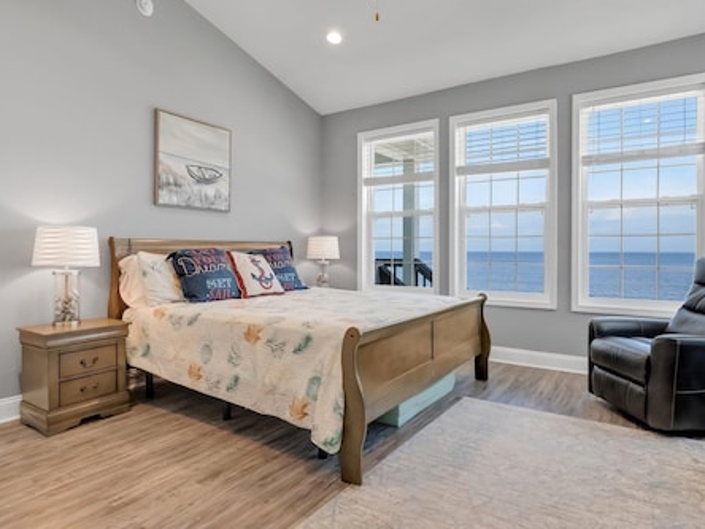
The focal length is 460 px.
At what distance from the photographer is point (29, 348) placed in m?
2.95

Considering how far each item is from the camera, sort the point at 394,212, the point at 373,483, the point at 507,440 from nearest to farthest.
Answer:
1. the point at 373,483
2. the point at 507,440
3. the point at 394,212

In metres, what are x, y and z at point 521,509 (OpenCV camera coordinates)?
(0.74, 1.07, 2.09)

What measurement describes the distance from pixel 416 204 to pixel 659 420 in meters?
3.18

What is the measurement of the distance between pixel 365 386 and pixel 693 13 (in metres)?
3.82

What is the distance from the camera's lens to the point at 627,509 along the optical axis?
2.11m

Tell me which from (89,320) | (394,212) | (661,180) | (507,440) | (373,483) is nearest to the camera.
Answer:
(373,483)

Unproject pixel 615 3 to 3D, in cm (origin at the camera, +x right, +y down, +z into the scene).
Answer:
(203, -202, 354)

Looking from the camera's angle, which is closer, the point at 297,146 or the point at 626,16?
the point at 626,16

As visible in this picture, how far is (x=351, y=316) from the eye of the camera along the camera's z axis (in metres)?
2.77

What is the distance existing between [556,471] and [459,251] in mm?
2830

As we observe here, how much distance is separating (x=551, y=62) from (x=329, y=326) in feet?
11.7

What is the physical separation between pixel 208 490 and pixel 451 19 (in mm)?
3958

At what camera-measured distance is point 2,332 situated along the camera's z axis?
10.0 ft

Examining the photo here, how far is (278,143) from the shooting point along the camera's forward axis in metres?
5.27

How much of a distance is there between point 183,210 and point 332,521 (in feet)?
10.4

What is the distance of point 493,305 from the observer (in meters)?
4.82

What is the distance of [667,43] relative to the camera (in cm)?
390

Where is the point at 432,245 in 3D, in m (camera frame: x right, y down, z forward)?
(0.89, -0.22, 5.19)

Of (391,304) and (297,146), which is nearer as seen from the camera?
(391,304)

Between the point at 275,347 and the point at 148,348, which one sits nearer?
the point at 275,347

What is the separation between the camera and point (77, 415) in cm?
293

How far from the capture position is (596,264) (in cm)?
435
